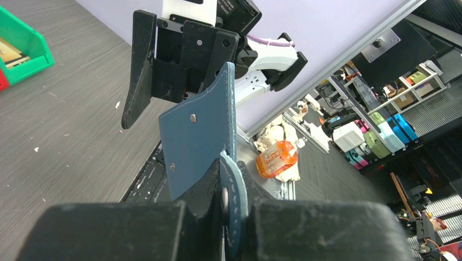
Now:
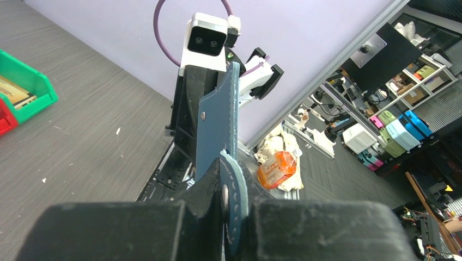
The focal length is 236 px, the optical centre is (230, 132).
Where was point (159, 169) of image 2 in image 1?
[159, 149]
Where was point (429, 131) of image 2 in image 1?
[414, 135]
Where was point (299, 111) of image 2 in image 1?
[299, 103]
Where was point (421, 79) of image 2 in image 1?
[412, 84]
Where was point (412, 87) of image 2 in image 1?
[403, 92]
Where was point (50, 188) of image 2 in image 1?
[43, 159]
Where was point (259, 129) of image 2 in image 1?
[261, 118]
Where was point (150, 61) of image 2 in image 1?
hidden
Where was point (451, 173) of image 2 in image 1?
[429, 177]
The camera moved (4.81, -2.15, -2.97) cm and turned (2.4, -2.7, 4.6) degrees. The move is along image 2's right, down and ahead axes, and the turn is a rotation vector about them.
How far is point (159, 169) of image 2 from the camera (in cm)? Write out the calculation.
Match in image 1: (159, 149)
Lens distortion: small
Corrected for the turn = (159, 149) rotated by (-2.4, 2.7, -4.6) degrees = (173, 164)
Disparity in x = 173 - 159 = 14 px
Pixels from centre = 173 - 230 = -57 px
Depth = (focal length · move right - pixels from centre · move ahead) / disparity = (236 · 4.81 - (-57) · (-2.97)) / 14 = (1135.16 - 169.29) / 14 = 965.87 / 14 = 69.0 cm
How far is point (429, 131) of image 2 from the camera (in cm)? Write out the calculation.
Match in image 1: (414, 135)
Lens distortion: small
Corrected for the turn = (414, 135) rotated by (-2.4, 2.7, -4.6) degrees = (433, 129)
Disparity in x = 433 - 429 = 4 px, too small to triangulate
Depth by eye ≈ 406.4 cm
